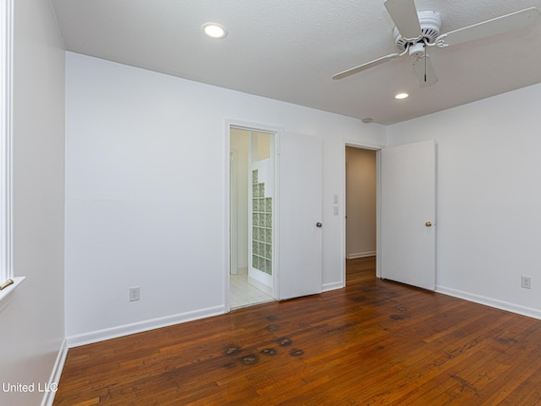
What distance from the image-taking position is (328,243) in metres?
3.92

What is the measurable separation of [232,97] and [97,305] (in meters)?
2.46

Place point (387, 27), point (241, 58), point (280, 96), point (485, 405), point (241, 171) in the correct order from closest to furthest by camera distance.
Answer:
point (485, 405) < point (387, 27) < point (241, 58) < point (280, 96) < point (241, 171)

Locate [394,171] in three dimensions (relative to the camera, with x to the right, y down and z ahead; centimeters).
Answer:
(191, -48, 427)

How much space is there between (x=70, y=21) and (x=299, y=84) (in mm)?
1995

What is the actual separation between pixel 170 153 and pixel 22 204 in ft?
5.23

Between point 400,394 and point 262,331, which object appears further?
point 262,331

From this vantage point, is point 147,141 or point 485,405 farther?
point 147,141

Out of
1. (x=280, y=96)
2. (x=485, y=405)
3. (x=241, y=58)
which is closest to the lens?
(x=485, y=405)

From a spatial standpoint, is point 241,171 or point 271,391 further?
point 241,171

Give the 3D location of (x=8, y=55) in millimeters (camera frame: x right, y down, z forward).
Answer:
(-1063, -598, 1173)

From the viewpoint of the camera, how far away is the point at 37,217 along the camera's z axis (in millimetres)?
1599

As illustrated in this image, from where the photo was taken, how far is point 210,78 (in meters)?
2.91

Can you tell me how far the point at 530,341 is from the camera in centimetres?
240

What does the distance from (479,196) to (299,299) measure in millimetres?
2560

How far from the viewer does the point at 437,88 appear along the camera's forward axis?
306 centimetres

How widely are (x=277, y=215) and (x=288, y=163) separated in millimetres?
672

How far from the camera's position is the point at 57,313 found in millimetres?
2107

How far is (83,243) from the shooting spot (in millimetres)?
2466

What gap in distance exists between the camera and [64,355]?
224 cm

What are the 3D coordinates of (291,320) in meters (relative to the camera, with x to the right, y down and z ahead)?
(0.22, 1.22, 2.90)

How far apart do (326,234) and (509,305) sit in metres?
2.20

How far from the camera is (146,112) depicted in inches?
108
